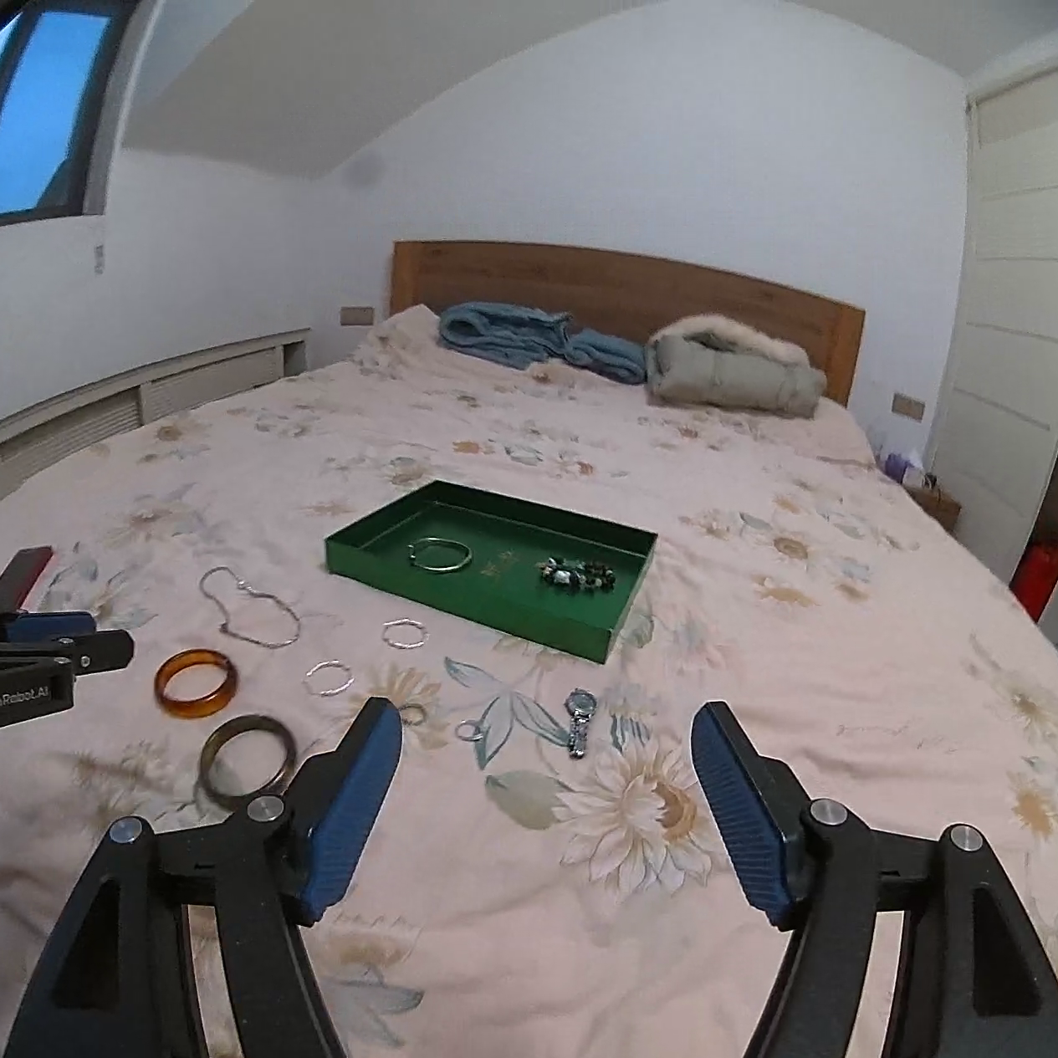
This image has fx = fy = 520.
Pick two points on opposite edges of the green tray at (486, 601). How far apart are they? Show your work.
Physical size ≈ 30.5 cm
Edges: (370, 513), (631, 600)
Size in pixels = √((631 - 370)² + (600 - 513)²) = 275 px
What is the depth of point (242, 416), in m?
0.941
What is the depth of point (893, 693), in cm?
40.6
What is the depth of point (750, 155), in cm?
136.1
